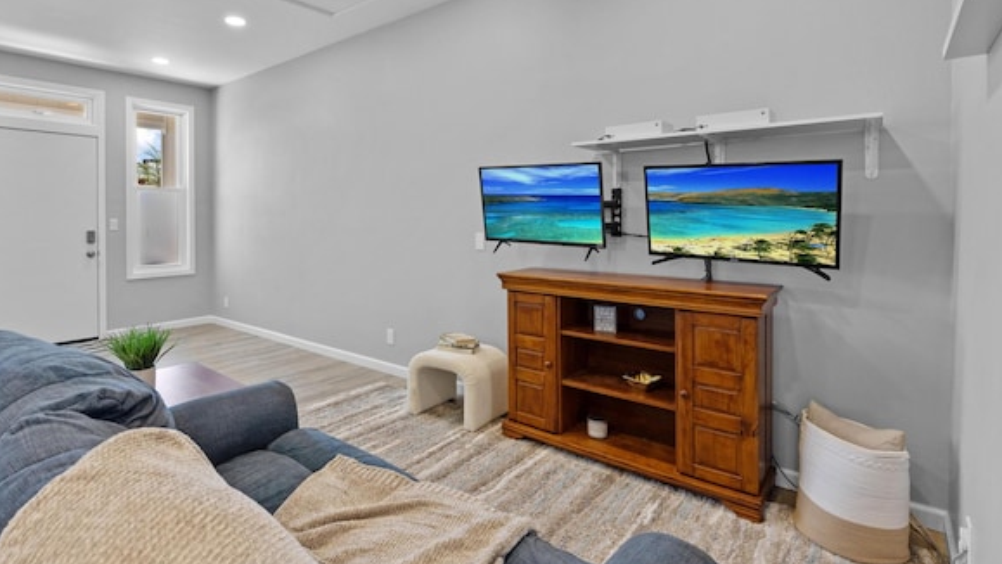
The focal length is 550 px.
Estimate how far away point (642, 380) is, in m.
2.70
